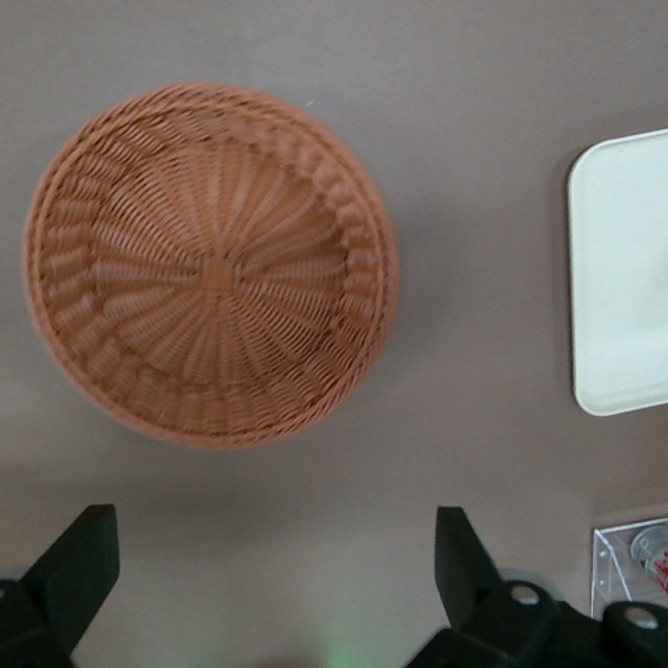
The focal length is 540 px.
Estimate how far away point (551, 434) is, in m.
0.559
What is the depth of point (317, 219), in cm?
45.3
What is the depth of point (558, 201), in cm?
47.6
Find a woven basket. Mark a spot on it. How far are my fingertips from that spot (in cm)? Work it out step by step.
Where the fingertips would meet: at (281, 514), depth ≈ 16.3 cm
Woven basket: at (210, 263), depth ≈ 46.3 cm
Forward = object depth − fingertip depth = 46.3 − 16.3 = 30.0 cm
Right of the fingertips ≈ -8.3 cm
Down from the fingertips ≈ -11.9 cm
Total distance = √(forward² + right² + down²) = √(30.0² + (-8.3)² + (-11.9)²) = 33.3 cm
